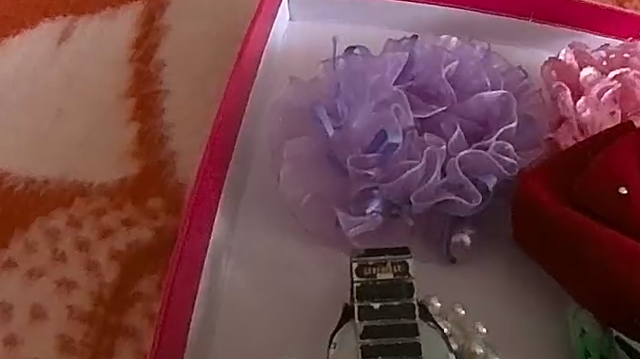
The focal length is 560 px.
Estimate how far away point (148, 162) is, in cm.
16.9
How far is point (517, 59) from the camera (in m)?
0.198
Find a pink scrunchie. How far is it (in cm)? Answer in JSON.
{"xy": [638, 79], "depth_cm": 15.8}
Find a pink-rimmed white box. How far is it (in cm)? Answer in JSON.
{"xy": [207, 223], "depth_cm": 14.1}
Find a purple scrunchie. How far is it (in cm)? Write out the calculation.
Position in the image: (413, 151)
Opposite edges: (284, 123), (532, 158)
Size in pixels = √((532 − 284)² + (158 − 123)²) = 250 px
Physical size ≈ 6.7 cm
Depth = focal length × physical size ÷ size in pixels = 560 × 6.7 ÷ 250 = 15.0 cm
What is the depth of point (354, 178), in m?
0.138
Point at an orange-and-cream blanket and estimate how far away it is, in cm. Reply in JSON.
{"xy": [18, 205], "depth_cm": 15.5}
